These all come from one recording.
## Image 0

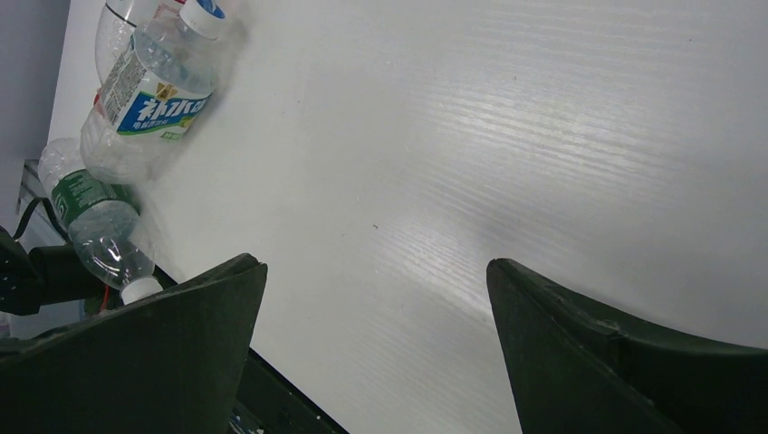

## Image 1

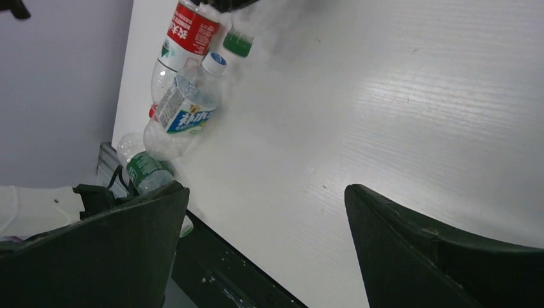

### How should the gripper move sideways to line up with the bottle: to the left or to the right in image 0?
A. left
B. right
A

